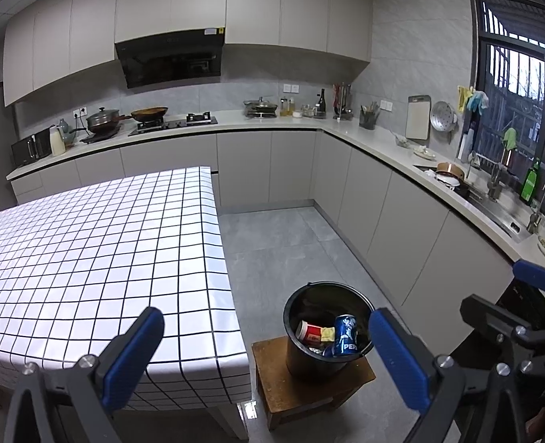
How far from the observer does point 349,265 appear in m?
1.657

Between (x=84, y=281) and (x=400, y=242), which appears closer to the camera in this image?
(x=84, y=281)

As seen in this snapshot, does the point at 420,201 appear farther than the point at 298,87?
No

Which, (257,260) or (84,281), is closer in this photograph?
(84,281)

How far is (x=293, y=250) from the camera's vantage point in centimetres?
177.3

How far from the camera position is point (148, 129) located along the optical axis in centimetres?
164.9

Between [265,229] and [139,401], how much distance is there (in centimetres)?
174.6

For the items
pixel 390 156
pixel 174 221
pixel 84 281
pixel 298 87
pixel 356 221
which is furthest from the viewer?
pixel 298 87

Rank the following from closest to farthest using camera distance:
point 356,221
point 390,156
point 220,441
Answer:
1. point 220,441
2. point 390,156
3. point 356,221

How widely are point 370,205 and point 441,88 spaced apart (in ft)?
3.381

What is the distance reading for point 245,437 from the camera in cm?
64.6

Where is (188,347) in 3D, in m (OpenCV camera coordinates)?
(-0.102, 0.153, 0.258)

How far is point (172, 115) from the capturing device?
199.1 cm

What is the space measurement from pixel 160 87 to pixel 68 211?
1802 mm

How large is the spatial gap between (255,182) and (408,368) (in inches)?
79.22

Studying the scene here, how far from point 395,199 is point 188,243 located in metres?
1.158

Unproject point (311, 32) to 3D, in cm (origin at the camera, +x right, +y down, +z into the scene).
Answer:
(33.6, -159.0, 157.6)

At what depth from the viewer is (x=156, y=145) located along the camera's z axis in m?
1.606

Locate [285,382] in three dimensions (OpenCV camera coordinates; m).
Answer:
(0.042, 0.463, 0.592)

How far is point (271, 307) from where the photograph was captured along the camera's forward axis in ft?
4.379

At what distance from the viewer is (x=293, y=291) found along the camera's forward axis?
1445 mm

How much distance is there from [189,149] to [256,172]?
574 mm

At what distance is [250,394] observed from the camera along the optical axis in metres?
0.302
